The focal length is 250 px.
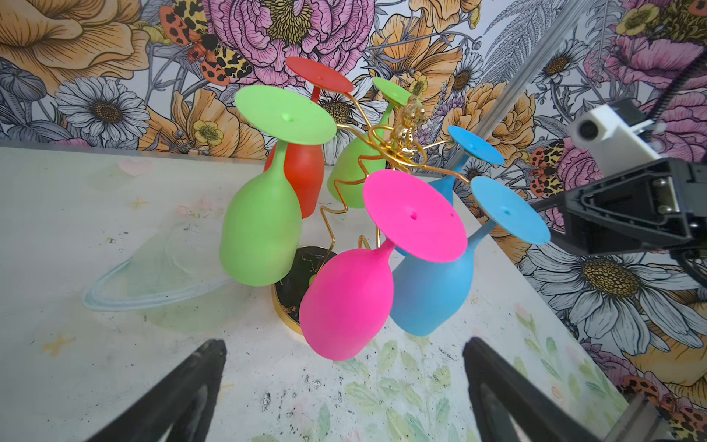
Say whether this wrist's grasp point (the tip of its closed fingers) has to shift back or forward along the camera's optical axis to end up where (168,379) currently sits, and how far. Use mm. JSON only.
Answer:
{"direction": "back", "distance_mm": 23}

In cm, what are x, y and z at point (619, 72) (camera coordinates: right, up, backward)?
(66.5, 31.5, -60.0)

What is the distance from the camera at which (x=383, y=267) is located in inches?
7.89

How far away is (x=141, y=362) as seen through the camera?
0.985 feet

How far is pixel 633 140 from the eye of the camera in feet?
0.757

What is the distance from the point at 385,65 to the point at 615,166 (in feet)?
1.608

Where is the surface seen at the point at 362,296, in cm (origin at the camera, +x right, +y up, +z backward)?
(1.4, -6.3, -20.0)

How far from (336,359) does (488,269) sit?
0.583 metres

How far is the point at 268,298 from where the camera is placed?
16.02 inches

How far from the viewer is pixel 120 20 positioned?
1.284ft

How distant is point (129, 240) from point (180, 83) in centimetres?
28.8

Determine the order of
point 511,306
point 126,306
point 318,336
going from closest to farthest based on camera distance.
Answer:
point 318,336 < point 126,306 < point 511,306

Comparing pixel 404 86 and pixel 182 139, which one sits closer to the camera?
pixel 182 139

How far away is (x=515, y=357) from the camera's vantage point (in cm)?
51.2

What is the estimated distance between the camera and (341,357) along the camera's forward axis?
24.0 centimetres

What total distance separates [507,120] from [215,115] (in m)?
0.870

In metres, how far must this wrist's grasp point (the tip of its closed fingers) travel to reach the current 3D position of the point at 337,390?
0.322

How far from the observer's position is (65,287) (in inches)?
12.63

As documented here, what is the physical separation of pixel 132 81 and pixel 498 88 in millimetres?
944

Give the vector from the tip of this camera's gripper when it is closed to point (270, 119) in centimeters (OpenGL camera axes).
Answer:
(-5.1, 11.1, -8.0)

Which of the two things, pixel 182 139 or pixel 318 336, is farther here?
pixel 182 139

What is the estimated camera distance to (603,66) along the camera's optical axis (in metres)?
0.625

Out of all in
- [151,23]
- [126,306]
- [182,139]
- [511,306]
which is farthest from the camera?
[511,306]

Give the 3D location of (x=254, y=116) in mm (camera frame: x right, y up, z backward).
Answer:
(-61, 60, -167)

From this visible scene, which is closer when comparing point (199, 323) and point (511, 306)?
point (199, 323)

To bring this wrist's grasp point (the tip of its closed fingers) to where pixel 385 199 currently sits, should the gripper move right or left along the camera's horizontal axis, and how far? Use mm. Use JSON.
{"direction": "right", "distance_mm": 27}
